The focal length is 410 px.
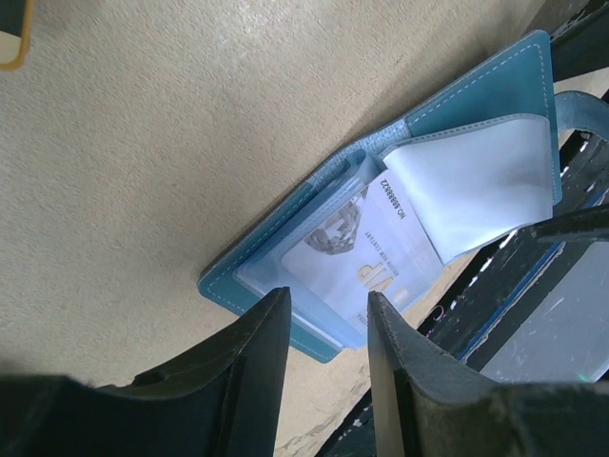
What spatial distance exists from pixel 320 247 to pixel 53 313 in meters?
0.091

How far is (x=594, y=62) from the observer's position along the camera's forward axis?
0.152 metres

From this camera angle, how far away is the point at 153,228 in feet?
0.460

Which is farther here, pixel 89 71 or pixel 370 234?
pixel 370 234

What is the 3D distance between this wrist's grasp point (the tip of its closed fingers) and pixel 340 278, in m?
0.026

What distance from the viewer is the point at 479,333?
0.294 metres

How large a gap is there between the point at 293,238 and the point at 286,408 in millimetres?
135

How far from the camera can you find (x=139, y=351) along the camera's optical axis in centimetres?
16.6

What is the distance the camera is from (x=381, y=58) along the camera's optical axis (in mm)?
142

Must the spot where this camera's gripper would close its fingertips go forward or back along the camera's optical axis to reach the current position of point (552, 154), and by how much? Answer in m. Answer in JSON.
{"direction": "forward", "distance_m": 0.022}

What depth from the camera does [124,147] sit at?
0.401ft

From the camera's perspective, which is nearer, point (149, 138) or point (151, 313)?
point (149, 138)

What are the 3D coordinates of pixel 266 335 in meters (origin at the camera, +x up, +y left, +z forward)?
(-0.027, 0.009, 0.103)

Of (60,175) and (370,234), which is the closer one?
(60,175)

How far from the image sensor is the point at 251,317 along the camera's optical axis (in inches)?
4.47

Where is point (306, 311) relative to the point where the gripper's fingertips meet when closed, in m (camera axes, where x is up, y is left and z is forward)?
(-0.010, 0.007, 0.029)

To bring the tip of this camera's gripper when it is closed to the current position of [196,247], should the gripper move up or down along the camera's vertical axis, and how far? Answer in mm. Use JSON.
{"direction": "up", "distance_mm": 19}

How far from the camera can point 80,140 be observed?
117mm

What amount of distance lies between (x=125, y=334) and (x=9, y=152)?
0.248ft

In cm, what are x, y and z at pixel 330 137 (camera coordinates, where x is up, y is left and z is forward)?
(3.3, -1.0, 15.1)

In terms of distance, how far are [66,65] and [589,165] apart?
27.6cm

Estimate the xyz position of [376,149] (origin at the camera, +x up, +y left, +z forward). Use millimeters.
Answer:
(30, -27, 152)

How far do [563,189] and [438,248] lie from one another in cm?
12.1

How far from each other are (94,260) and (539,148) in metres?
0.166

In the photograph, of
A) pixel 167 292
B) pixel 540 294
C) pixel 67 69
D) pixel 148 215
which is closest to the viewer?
pixel 67 69

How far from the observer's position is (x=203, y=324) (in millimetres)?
174

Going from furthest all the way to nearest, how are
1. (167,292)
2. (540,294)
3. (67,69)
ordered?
(540,294), (167,292), (67,69)
